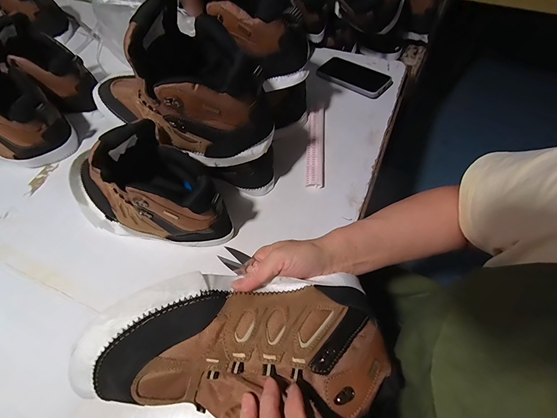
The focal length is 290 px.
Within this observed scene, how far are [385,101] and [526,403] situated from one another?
0.578 m

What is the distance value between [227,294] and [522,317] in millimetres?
236

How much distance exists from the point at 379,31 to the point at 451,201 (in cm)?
53.5

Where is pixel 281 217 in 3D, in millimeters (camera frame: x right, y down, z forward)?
(5, 14, 478)

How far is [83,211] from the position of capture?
473 mm

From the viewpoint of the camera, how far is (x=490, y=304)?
240 millimetres

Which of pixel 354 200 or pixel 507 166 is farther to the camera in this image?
pixel 354 200

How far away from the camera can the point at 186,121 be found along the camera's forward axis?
0.354 m

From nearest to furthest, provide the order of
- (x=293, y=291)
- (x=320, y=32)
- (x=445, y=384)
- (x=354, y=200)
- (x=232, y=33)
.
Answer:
(x=445, y=384) → (x=293, y=291) → (x=232, y=33) → (x=354, y=200) → (x=320, y=32)

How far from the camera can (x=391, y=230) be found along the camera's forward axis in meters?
0.326

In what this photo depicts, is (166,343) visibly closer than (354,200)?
Yes

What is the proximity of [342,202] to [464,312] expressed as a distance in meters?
0.261

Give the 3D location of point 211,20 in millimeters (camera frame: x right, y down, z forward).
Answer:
(-78, -220, 338)

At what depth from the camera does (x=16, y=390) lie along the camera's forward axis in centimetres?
36.4

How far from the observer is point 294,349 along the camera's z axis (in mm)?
257

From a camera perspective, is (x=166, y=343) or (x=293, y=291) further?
(x=293, y=291)

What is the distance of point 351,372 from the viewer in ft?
0.856

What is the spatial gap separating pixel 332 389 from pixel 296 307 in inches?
2.88

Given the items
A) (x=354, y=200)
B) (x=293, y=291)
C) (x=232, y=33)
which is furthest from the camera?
(x=354, y=200)

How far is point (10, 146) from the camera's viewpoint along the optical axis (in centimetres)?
51.6

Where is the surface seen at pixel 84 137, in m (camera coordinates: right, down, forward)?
(-0.406, -0.150, 0.604)

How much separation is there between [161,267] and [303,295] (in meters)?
0.254

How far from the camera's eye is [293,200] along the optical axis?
491 mm
